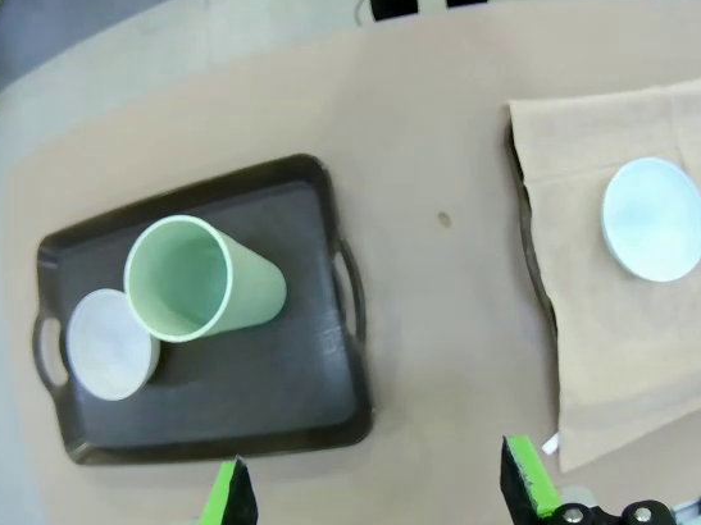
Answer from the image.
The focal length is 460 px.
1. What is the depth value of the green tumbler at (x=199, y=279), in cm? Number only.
38
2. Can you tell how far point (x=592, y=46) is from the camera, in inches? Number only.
18
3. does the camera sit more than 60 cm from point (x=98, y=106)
yep
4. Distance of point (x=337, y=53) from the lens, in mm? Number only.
479
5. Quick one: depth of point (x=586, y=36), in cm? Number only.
47
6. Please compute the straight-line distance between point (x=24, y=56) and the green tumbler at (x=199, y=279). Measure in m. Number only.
1.87
